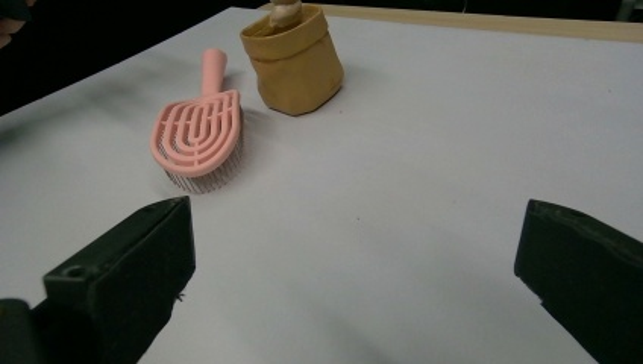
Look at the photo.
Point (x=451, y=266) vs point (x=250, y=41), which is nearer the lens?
Point (x=451, y=266) is in front.
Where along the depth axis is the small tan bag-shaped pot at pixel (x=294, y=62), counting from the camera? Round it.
11 inches, roughly.
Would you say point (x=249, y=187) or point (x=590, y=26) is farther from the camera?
Point (x=590, y=26), I'd say.
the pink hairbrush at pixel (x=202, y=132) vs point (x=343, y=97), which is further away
It's point (x=343, y=97).
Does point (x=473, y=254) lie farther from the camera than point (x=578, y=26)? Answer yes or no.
no
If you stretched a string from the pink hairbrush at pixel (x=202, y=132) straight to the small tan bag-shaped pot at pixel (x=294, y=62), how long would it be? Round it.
My estimate is 4 inches.
